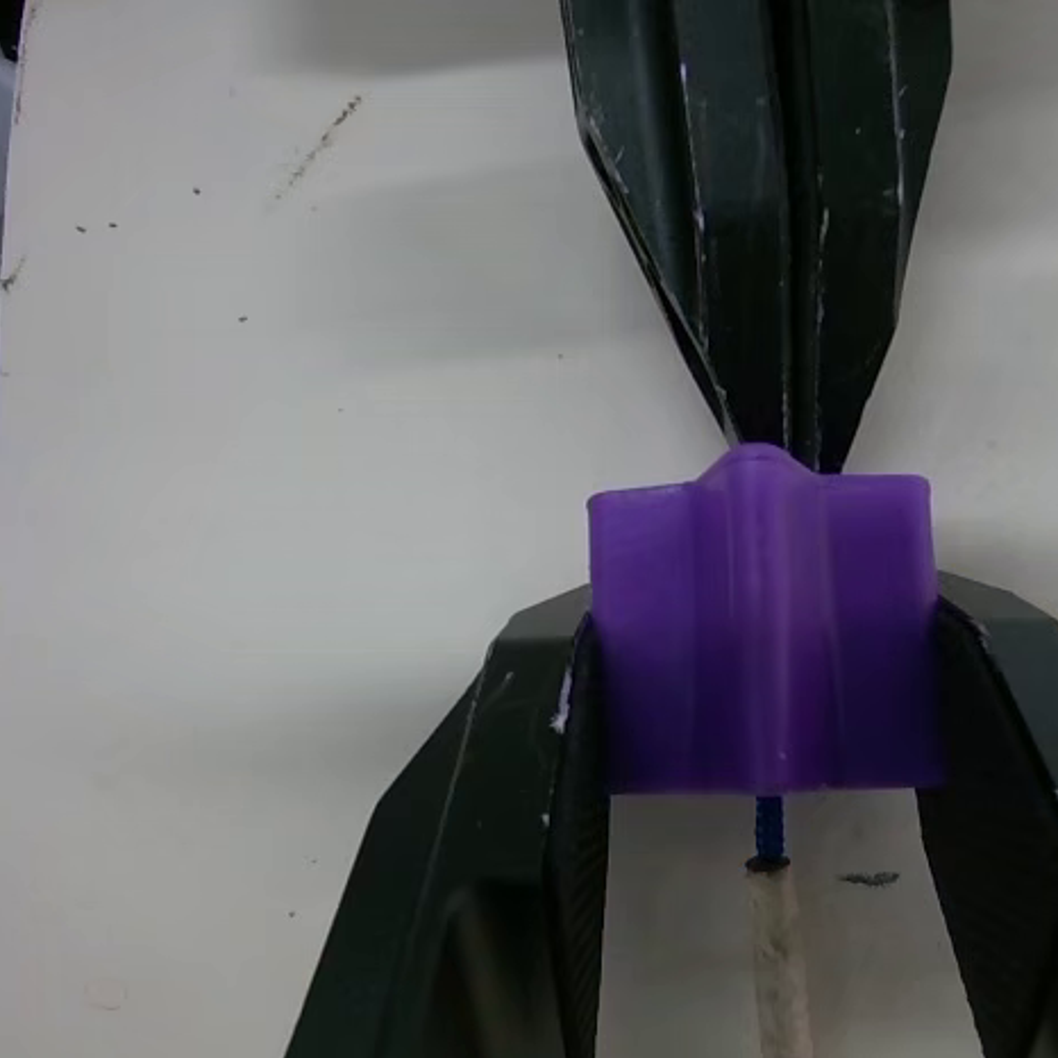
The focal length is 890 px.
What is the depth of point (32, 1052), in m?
0.09
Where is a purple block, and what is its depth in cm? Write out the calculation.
Pixel: (763, 625)
Edges: (756, 443), (777, 796)
Size in pixels = √((777 - 756)² + (796 - 443)²) = 354 px
Physical size ≈ 3.0 cm
Depth = focal length × physical size / size in pixels = 890 × 3.0 / 354 = 7.5 cm
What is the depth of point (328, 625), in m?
0.10
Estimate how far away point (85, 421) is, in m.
0.11
